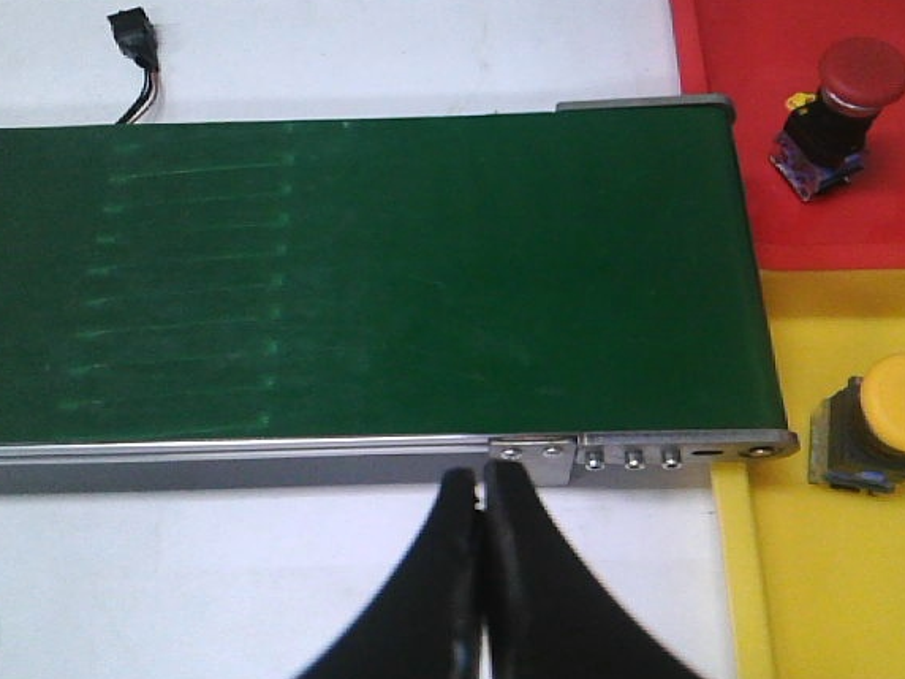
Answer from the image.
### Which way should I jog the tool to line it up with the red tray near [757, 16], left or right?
That's right.

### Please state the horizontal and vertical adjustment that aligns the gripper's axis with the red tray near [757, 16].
To center the red tray near [757, 16] on the tool axis, the gripper moves 15.7 centimetres right and 7.3 centimetres up.

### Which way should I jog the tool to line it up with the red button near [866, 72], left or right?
That's right.

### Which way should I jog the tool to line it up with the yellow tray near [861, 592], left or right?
That's right.

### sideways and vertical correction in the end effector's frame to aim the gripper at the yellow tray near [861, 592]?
The gripper should go 15.2 centimetres right and 14.9 centimetres down.

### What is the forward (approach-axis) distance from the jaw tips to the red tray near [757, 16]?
Around 39.5 centimetres forward.

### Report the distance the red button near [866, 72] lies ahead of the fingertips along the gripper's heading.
The red button near [866, 72] is 26.0 centimetres ahead.

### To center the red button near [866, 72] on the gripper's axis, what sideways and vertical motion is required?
Aligning the claw with the red button near [866, 72] in the tool frame takes 16.3 centimetres right and 4.9 centimetres up.

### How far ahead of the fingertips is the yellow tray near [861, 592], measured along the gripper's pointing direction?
Estimated 16.5 centimetres.

